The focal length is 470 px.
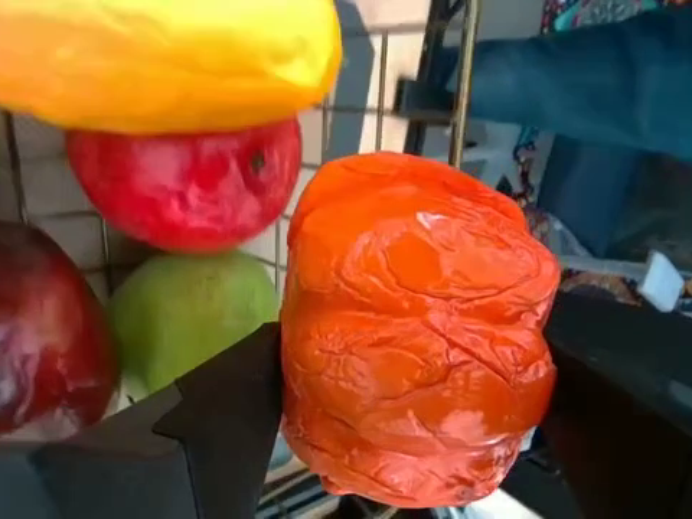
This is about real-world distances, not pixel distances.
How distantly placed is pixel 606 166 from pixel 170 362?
1.442 metres

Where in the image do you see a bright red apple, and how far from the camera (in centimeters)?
(185, 182), 15.2 centimeters

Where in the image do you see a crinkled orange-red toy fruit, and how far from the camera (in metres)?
(417, 325), 0.082 metres

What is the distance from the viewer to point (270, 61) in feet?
0.357

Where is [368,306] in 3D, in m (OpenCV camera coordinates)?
(0.004, 0.008, 0.083)

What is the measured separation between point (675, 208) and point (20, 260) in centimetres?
166.3

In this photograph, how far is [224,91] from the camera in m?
0.109

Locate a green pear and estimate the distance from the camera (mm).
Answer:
(191, 312), 167 mm

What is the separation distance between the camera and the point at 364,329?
82 millimetres

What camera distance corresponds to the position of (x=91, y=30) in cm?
9.0

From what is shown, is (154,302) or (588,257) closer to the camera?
(154,302)

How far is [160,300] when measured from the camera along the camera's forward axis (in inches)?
6.45

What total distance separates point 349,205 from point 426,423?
4.2 cm

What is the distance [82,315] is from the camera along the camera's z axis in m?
0.140

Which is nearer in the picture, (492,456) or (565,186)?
(492,456)

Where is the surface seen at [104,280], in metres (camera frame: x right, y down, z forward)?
(-0.108, 0.009, 0.211)

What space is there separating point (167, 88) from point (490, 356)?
87 millimetres

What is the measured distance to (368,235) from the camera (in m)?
0.084

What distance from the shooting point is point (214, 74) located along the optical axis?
0.105m

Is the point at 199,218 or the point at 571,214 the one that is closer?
the point at 199,218
